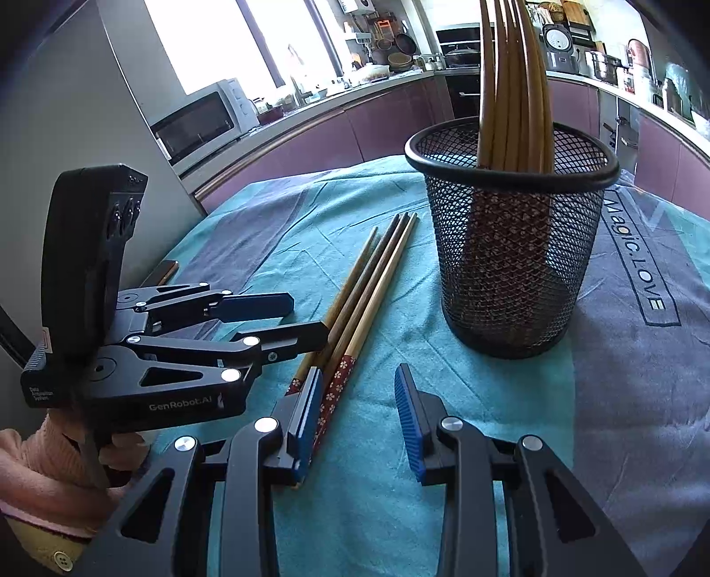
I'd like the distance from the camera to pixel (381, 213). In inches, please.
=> 9.8 inches
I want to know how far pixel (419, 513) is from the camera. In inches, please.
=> 3.6 inches
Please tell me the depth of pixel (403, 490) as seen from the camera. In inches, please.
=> 4.0 inches
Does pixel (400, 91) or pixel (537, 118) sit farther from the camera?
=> Pixel (400, 91)
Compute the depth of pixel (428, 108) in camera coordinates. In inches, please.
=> 63.3 inches
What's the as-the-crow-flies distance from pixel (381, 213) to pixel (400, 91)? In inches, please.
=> 61.5 inches
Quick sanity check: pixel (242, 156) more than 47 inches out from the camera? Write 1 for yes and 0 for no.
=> 0
